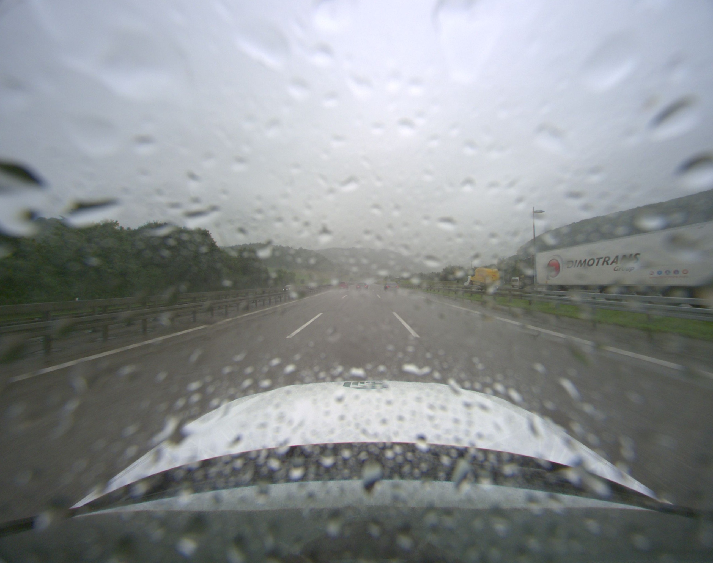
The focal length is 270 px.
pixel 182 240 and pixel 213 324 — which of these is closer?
pixel 213 324

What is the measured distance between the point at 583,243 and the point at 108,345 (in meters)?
26.1

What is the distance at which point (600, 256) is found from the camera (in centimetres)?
1781

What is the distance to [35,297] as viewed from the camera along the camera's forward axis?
24348 mm

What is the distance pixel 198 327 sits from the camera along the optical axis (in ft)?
30.5

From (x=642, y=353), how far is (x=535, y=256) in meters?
22.2

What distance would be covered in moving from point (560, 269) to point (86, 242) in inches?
1893

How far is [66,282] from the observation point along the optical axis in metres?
27.5

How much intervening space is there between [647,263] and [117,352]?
916 inches

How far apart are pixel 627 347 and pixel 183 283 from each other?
5172cm

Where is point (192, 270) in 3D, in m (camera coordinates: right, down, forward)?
(-28.41, -1.60, 44.91)

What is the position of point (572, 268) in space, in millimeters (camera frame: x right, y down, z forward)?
(15943, -871, 20193)

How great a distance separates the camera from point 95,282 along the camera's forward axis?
97.5 ft

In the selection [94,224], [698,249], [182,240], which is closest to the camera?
[698,249]

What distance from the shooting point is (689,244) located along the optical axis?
12.8 meters

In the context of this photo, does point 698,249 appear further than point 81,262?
No

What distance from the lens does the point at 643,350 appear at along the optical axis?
18.0ft

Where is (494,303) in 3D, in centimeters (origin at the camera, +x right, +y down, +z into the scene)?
(836, 144, 1681)

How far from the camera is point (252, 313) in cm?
1351

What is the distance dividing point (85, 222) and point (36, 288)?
8.73 m

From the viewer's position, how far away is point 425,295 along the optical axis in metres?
38.5

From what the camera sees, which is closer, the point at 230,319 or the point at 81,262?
the point at 230,319

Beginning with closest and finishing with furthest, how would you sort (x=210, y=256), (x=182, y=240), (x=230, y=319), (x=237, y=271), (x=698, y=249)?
(x=230, y=319), (x=698, y=249), (x=182, y=240), (x=210, y=256), (x=237, y=271)
